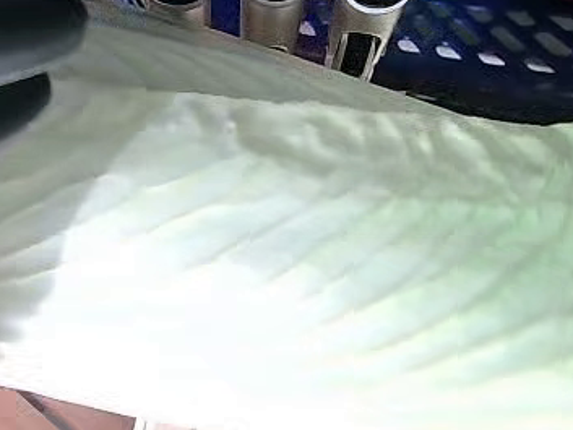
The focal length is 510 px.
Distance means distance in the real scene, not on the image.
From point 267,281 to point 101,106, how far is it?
4.1 cm

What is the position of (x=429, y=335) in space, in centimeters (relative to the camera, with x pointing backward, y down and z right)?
(-9.7, 2.2, 2.6)

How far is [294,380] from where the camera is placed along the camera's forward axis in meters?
0.10

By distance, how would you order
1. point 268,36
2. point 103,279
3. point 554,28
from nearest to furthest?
point 103,279
point 268,36
point 554,28

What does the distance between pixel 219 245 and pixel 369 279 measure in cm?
2.7

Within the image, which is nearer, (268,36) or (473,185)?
(473,185)

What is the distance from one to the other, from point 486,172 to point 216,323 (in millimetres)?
57

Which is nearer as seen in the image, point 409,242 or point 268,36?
point 409,242

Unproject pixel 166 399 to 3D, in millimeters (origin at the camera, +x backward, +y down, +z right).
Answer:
(-102, 38, -25)

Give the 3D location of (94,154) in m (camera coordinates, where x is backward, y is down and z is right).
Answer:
(-0.082, -0.010, -0.032)

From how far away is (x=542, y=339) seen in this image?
0.332 ft

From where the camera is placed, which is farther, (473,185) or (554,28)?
(554,28)

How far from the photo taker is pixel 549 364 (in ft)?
0.34

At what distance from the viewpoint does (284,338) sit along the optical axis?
0.311 ft

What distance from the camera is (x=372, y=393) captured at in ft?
0.33

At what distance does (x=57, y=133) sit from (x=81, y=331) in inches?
1.45

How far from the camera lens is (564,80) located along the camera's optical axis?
0.39 metres

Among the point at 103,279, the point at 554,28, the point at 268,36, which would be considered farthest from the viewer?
the point at 554,28

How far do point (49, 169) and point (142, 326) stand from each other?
0.03 m

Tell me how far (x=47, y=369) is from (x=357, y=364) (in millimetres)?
61

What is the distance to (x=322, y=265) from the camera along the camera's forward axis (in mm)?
91

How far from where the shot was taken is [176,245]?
8.6cm

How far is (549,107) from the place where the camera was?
1.251 ft
